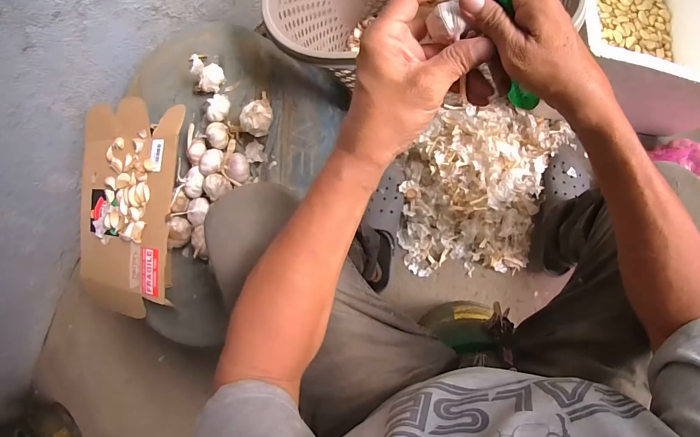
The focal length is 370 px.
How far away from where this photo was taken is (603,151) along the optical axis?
0.770 ft

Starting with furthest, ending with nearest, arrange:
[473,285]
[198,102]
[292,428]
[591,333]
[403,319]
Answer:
[473,285] → [198,102] → [403,319] → [591,333] → [292,428]

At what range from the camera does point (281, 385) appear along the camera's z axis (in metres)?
0.32

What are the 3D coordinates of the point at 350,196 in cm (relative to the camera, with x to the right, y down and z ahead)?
(0.0, -1.7, 28.9)

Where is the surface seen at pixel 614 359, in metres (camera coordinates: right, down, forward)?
(0.275, 0.149, 0.300)

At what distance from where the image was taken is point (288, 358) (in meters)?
0.32

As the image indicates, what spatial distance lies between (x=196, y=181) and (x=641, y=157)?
1.923 ft

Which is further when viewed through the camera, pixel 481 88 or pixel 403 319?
pixel 403 319

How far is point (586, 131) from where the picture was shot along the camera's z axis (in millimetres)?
233

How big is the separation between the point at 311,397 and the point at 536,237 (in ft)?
2.01

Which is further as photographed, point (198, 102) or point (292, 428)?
point (198, 102)

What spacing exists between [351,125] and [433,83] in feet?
0.22

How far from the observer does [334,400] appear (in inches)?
15.21

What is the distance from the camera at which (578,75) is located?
208 millimetres

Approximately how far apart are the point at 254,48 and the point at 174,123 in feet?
0.59

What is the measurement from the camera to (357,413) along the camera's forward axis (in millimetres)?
387

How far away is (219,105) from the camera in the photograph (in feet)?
1.84

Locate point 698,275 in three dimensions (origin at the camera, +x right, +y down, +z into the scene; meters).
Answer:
(0.283, 0.041, 0.203)

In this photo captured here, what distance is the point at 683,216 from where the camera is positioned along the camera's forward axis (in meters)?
0.21

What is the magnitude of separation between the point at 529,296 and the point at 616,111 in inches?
25.58

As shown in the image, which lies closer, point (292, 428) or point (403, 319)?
point (292, 428)

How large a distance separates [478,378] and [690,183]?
1.038 ft

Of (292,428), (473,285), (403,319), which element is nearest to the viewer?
(292,428)
